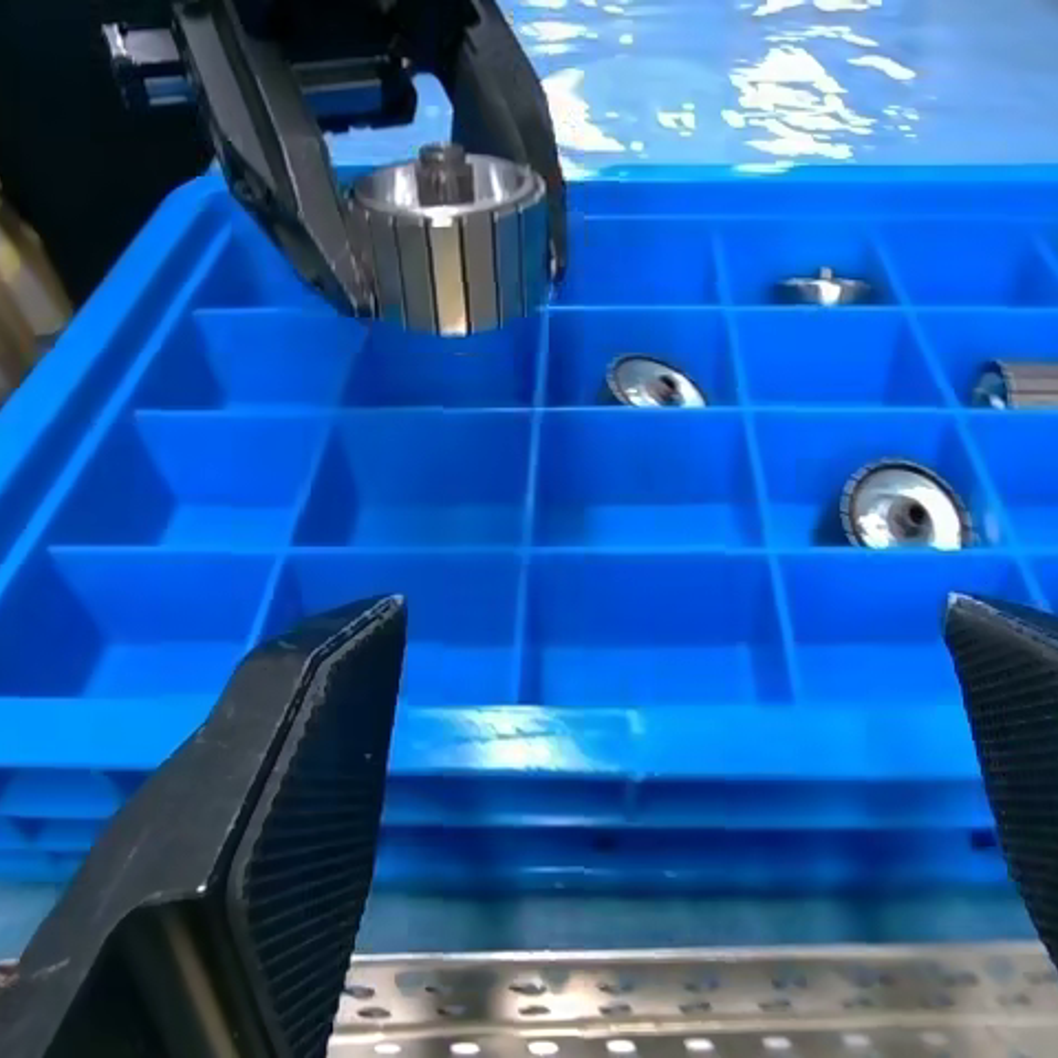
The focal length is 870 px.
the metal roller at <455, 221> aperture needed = 30 millimeters
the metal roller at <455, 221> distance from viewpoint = 134 millimeters
